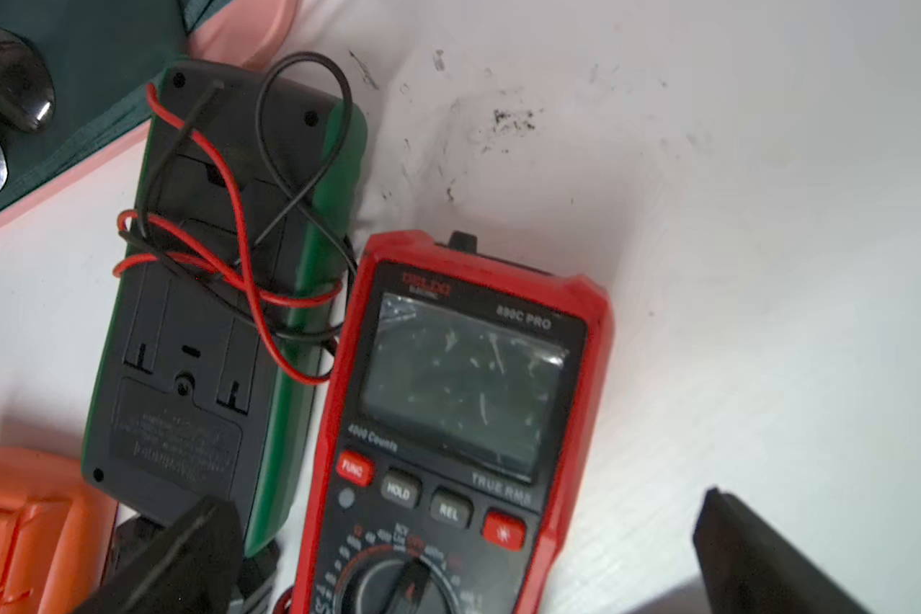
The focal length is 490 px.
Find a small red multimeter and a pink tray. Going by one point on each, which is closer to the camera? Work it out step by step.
Small red multimeter: at (468, 374), depth: about 14.1 cm
Pink tray: at (242, 34), depth: about 21.7 cm
Depths: 14.1 < 21.7
Closer to the camera: small red multimeter
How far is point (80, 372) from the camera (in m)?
0.24
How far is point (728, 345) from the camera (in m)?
0.17
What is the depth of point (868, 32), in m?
0.16
